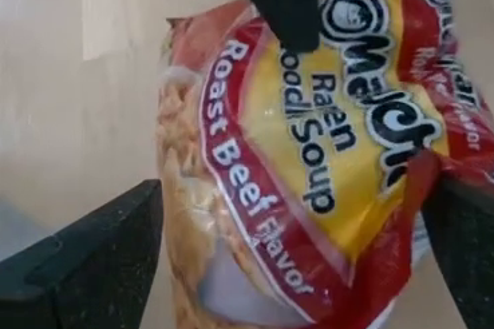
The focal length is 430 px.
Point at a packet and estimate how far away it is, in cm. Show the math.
Location: (309, 141)
Endpoints: (258, 15), (372, 322)
Size in the image = sqrt((372 - 258)**2 + (322 - 15)**2) = 327 px
True size ~ 9.0 cm
Distance = focal length * true size / size in the image = 430 * 9.0 / 327 = 11.8 cm
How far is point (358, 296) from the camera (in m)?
0.106
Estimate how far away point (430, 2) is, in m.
0.124
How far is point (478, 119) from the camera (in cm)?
11.1
